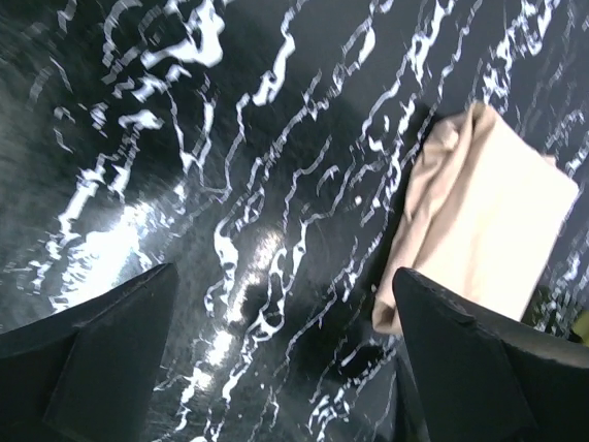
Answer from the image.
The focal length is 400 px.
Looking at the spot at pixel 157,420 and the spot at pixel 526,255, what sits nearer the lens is the spot at pixel 157,420.
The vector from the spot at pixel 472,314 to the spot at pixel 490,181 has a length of 32.8 centimeters.
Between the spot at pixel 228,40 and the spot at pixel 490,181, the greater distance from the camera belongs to the spot at pixel 490,181.
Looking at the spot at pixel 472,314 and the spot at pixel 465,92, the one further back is the spot at pixel 465,92.
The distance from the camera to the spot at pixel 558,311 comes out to 59.7 centimeters.
